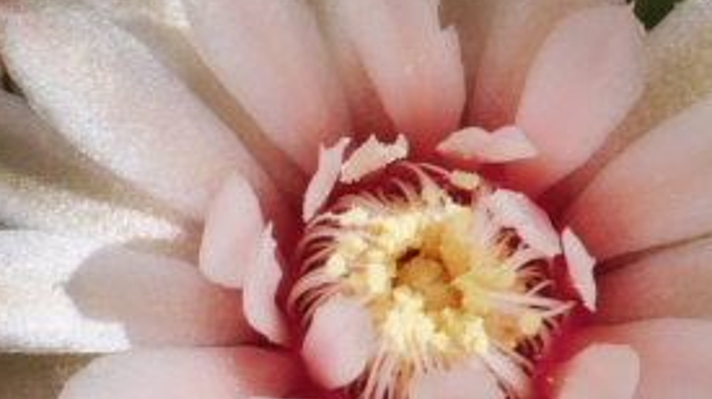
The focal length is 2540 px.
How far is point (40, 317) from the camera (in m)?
0.119
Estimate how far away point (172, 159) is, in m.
0.120
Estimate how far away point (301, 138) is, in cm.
12.3
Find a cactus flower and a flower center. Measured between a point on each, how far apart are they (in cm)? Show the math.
Cactus flower: pixel (436, 307), depth ≈ 12.2 cm
Flower center: pixel (433, 283), depth ≈ 12.3 cm
Offset across the image ≈ 0.1 cm
Depth offset = 12.3 − 12.2 = 0.1 cm
Straight-line distance = √(offset across the image² + depth offset²) = √(0.1² + 0.1²) = 0.1 cm
